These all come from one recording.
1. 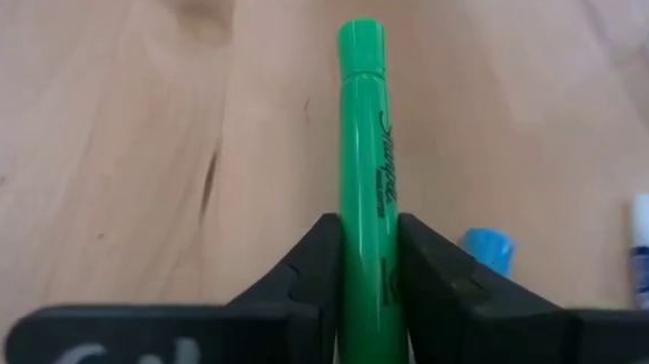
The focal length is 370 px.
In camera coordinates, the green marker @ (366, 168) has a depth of 10 centimetres.
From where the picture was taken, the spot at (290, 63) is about 17 centimetres away.
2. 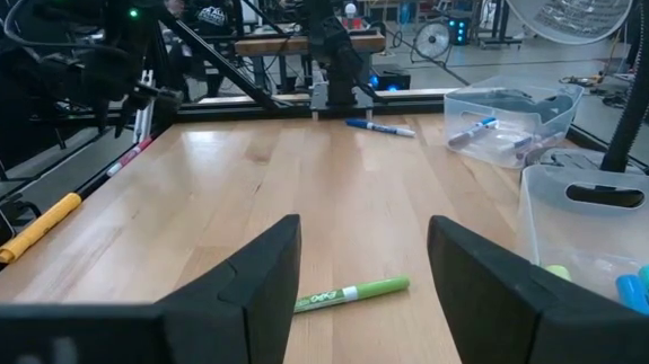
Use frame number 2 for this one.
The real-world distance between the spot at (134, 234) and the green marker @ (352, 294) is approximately 27 centimetres.
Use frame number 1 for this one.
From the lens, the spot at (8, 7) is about 15 centimetres away.
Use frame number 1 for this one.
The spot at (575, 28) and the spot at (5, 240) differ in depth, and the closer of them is the spot at (5, 240).
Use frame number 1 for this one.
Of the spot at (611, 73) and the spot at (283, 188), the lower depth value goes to the spot at (283, 188).
